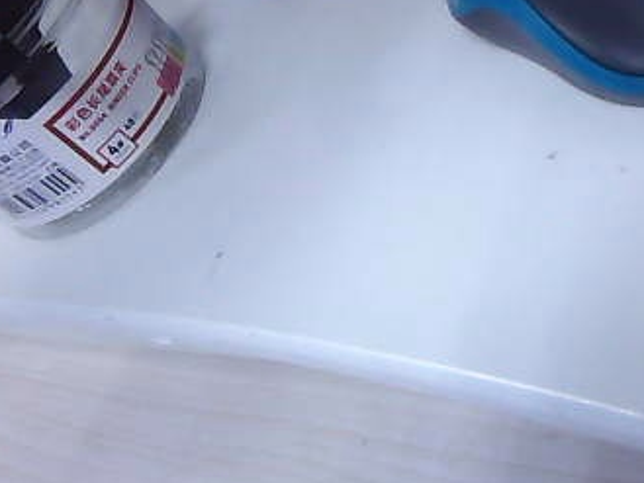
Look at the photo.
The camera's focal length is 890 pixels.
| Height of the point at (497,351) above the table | 0.0 cm |
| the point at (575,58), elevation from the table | 1.9 cm |
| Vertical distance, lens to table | 16.3 cm |
